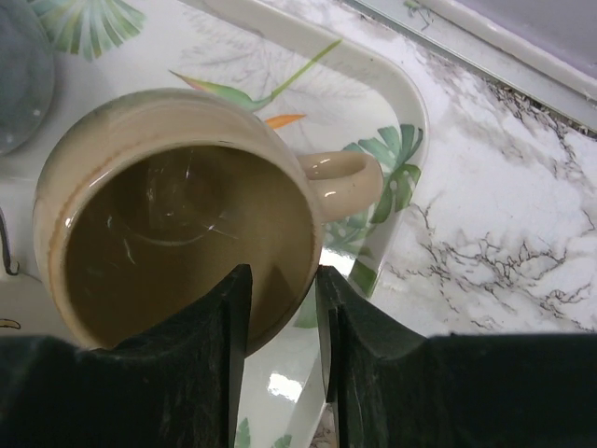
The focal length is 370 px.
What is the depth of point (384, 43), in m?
0.215
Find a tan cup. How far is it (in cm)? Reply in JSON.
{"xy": [169, 189], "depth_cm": 17.3}
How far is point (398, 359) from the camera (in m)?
0.042
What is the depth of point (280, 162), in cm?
11.9
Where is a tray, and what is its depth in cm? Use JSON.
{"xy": [328, 93], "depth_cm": 21.0}
